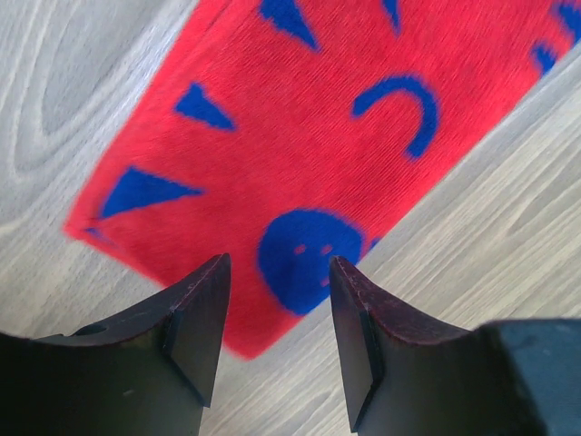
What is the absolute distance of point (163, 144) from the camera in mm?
159

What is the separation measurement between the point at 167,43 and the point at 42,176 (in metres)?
0.084

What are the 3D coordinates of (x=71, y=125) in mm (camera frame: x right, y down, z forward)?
(-97, -43, 154)

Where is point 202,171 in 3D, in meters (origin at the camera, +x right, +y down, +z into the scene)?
(-0.042, -0.024, 0.166)

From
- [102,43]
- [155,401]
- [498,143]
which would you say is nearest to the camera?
[155,401]

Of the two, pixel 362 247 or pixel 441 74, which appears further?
pixel 362 247

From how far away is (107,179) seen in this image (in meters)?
0.164

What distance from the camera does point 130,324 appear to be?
0.256 ft

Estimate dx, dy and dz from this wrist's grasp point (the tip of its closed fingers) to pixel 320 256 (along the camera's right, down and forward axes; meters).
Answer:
(0.021, 0.002, 0.040)

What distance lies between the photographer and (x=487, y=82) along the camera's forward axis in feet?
0.529

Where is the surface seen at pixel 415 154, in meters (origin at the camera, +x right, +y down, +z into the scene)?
(0.059, -0.033, 0.172)

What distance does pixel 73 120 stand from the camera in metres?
0.153

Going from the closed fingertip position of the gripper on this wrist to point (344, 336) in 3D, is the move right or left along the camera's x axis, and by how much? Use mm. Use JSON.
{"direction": "right", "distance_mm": 22}

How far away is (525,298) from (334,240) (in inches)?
5.13

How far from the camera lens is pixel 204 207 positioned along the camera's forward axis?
17.3 cm

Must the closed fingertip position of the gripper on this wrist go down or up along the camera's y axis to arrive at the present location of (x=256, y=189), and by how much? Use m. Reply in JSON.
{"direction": "up", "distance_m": 0.032}

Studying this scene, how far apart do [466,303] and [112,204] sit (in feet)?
0.672

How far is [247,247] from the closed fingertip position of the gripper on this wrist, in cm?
3.9

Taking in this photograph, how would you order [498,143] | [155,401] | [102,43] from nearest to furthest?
[155,401] → [102,43] → [498,143]

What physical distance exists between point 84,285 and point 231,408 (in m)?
0.121

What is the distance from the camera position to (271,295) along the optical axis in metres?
0.197

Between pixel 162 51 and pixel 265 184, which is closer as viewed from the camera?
pixel 162 51

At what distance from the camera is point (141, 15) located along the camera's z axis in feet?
0.461

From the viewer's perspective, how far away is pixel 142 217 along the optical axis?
172mm

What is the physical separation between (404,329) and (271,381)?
0.175m

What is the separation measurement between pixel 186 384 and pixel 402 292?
0.148 meters
